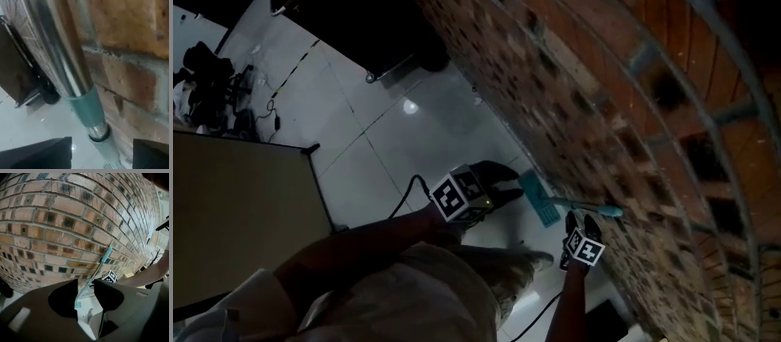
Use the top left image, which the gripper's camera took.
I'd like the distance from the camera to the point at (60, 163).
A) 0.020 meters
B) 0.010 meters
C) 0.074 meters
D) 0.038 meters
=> C
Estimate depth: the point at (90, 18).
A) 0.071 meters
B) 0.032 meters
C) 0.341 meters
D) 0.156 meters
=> A
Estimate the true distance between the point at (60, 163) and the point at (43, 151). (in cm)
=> 2.4 centimeters.
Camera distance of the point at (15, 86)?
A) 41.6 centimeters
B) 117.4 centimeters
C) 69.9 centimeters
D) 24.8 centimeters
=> B
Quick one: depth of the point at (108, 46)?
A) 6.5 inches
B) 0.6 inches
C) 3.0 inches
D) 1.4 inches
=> C
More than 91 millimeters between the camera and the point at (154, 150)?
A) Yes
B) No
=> B
